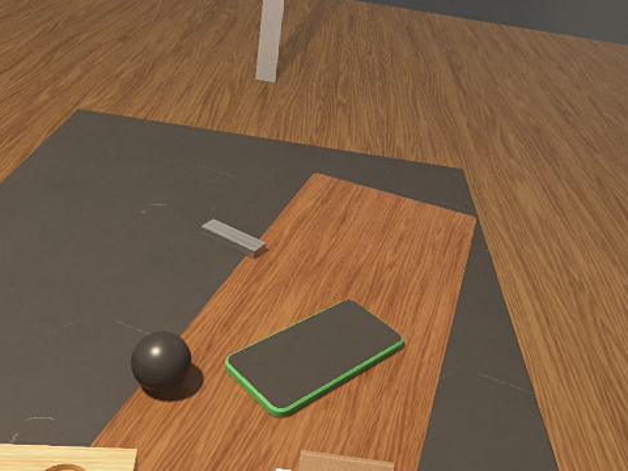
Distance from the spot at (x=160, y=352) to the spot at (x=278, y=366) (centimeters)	9.5
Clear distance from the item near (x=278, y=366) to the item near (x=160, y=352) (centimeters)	3.0
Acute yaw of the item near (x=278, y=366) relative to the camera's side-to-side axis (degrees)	43
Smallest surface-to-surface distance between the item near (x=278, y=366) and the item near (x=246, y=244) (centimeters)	10.1
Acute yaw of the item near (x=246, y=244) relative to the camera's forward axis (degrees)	64
